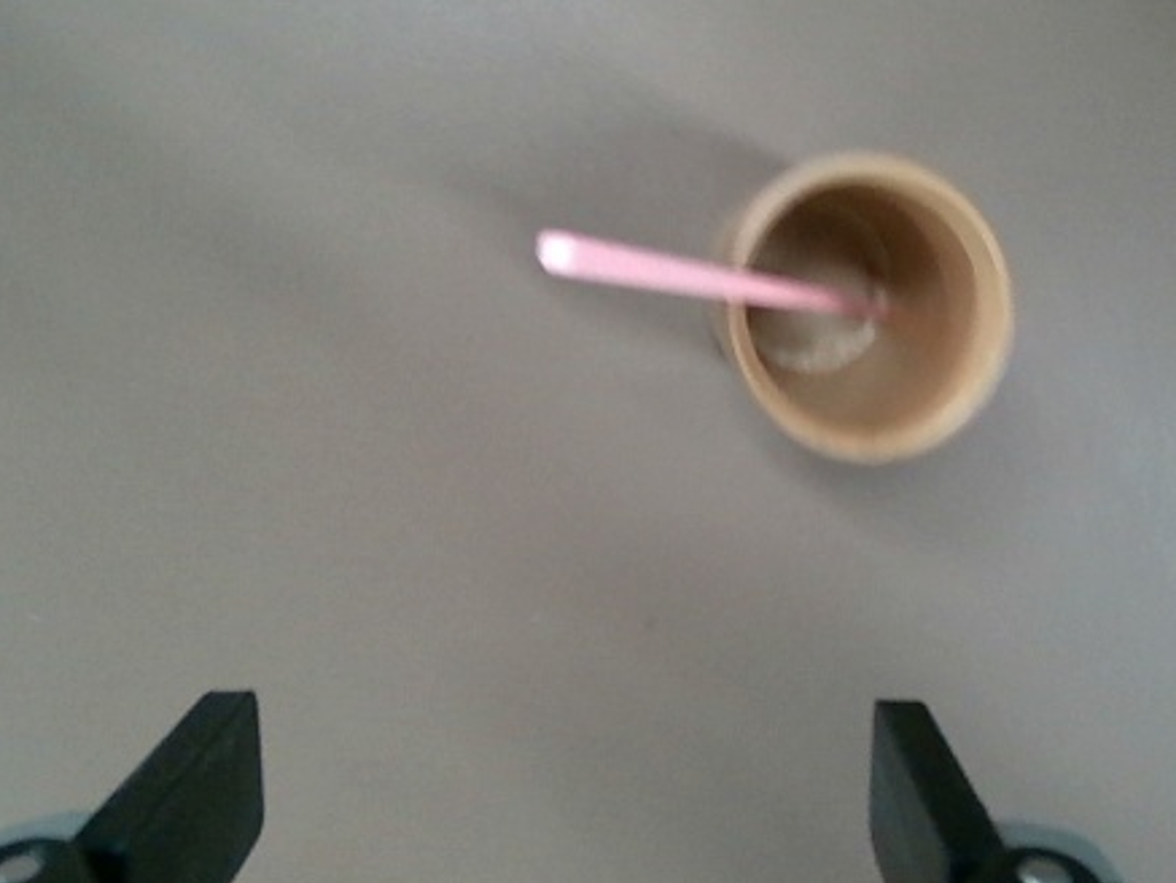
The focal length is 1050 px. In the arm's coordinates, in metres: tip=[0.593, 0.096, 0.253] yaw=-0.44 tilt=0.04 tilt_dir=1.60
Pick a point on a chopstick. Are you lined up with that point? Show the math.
Chopstick: pixel (679, 275)
Going straight down, the gripper lands at: (623, 440)
Error right in the image ≈ 0.020 m
Error up in the image ≈ 0.069 m
Image right, in the arm's axes = (cos(yaw), sin(yaw)) = (cos(-0.44), sin(-0.44)) = (0.905, -0.426)
Image up, in the arm's axes = (-sin(yaw), cos(yaw)) = (0.426, 0.905)
Move = error right * image right + error up * image up = 0.020 * (0.905, -0.426) + 0.069 * (0.426, 0.905) = (0.047, 0.054) m
New position = tip + move = (0.593, 0.096) + (0.047, 0.054) = (0.640, 0.150) m
Length of the move = sqrt(0.047^2 + 0.054^2) = 0.072 m
Lined up (within 0.02 m)? 0.072 >= 0.02, so no
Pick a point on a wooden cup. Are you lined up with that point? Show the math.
Wooden cup: pixel (867, 308)
Going straight down, the gripper lands at: (623, 440)
Error right in the image ≈ 0.092 m
Error up in the image ≈ 0.053 m
Image right, in the arm's axes = (cos(yaw), sin(yaw)) = (cos(-0.44), sin(-0.44)) = (0.905, -0.426)
Image up, in the arm's axes = (-sin(yaw), cos(yaw)) = (0.426, 0.905)
Move = error right * image right + error up * image up = 0.092 * (0.905, -0.426) + 0.053 * (0.426, 0.905) = (0.106, 0.009) m
New position = tip + move = (0.593, 0.096) + (0.106, 0.009) = (0.699, 0.105) m
Length of the move = sqrt(0.106^2 + 0.009^2) = 0.106 m
Lined up (within 0.02 m)? 0.106 >= 0.02, so no
